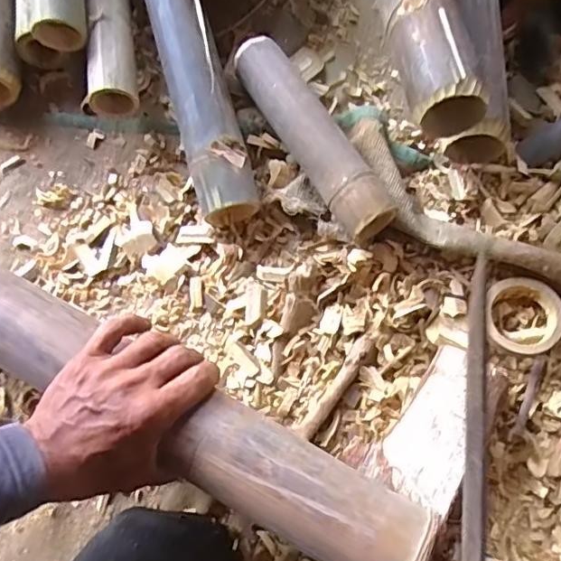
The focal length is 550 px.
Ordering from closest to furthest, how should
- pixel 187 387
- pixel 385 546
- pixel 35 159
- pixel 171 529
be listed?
pixel 385 546 < pixel 187 387 < pixel 171 529 < pixel 35 159

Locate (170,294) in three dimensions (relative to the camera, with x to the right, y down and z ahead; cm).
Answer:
(-10.7, 1.4, 54.4)

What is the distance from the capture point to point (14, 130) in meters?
0.599

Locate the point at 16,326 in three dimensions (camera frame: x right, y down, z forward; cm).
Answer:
(-21.1, 3.7, 45.3)

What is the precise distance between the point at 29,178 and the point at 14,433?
29.9 centimetres

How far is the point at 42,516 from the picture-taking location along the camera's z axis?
49.5 centimetres

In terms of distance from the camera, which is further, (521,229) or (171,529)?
(521,229)

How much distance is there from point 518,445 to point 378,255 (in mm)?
217

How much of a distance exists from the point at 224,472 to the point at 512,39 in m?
0.534

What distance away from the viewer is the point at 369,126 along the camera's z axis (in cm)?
53.9

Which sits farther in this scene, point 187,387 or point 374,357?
point 374,357

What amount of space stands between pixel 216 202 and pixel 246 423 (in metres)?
0.206

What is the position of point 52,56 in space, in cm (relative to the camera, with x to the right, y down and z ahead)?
(-23.8, -23.5, 60.6)

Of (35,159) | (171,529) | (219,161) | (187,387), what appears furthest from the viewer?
(35,159)

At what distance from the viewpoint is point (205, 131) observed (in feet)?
1.722

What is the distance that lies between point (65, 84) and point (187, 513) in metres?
0.462

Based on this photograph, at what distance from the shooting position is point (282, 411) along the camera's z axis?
0.508m

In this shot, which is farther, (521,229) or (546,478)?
(521,229)

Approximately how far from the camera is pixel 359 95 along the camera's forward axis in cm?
58.5

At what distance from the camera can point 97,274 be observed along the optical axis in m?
0.552

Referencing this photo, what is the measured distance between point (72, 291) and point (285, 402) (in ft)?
0.769

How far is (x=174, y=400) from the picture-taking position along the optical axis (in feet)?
1.320

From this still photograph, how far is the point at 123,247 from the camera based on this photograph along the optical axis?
55.4 centimetres
